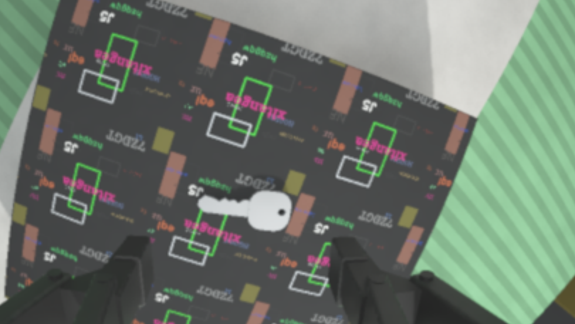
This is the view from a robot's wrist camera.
From the wrist camera view, how far is the box at x=222, y=131 from the fingertips?
Answer:
around 72 mm
What's the hand-relative offset to the point at x=548, y=289?
Answer:
280 mm to the right; 126 mm down; 124 mm forward
What two moves in the plane at right angles to the fingers would put the TCP in line with the point at x=256, y=314?
Answer:
8 mm to the right; 69 mm down
How far forward of the tool tip is the key at x=253, y=208, along the tool axis?
Answer:
around 60 mm
Depth of the point at x=256, y=314 from the viewer?
Answer:
around 209 mm
Estimate how far the key at x=253, y=208 sits to the left or right of the gripper tips.
Answer:
6 mm to the right
